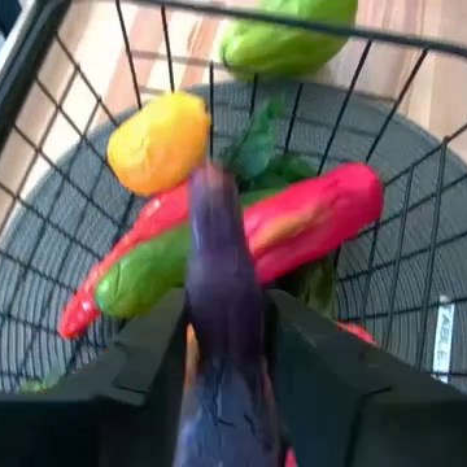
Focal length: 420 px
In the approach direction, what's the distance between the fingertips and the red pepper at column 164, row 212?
about 5.9 inches
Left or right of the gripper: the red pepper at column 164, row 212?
left
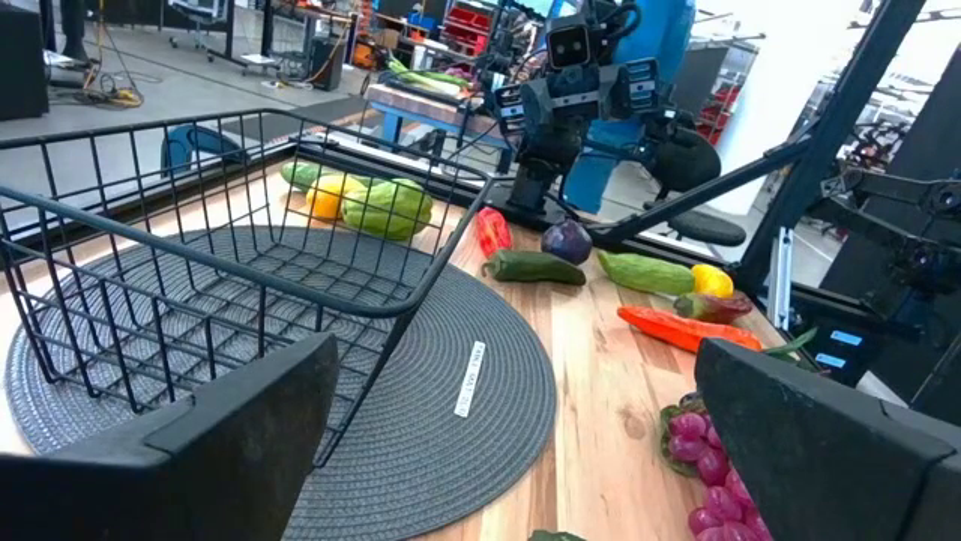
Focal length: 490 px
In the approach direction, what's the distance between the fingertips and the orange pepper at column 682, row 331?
about 14.1 inches
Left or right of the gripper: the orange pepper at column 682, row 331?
right
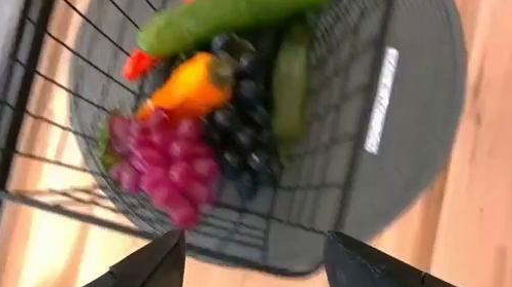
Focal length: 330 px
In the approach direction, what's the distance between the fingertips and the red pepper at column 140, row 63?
about 8.8 inches
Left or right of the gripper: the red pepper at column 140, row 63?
left
